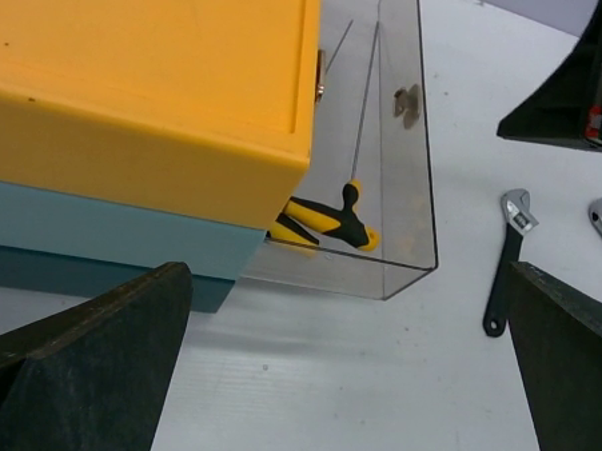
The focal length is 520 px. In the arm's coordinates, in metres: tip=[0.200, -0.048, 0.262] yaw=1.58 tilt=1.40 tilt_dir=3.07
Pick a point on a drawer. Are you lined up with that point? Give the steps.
Drawer: pixel (127, 42)
Going straight down, the gripper lands at: (209, 408)
Gap right in the image ≈ -0.079 m
Gap up in the image ≈ 0.108 m
Image right, in the arm's axes = (cos(yaw), sin(yaw)) = (cos(1.58), sin(1.58)) = (-0.009, 1.000)
Image up, in the arm's axes = (-sin(yaw), cos(yaw)) = (-1.000, -0.009)
Move = gap right × image right + gap up × image up = -0.079 × (-0.009, 1.000) + 0.108 × (-1.000, -0.009) = (-0.107, -0.080) m
Goal = tip + move = (0.200, -0.048) + (-0.107, -0.080) = (0.093, -0.128) m
Length of the move = √((-0.107)² + (-0.080)²) = 0.134 m
Lined up (within 0.02 m)? 0.134 ≥ 0.02, so no
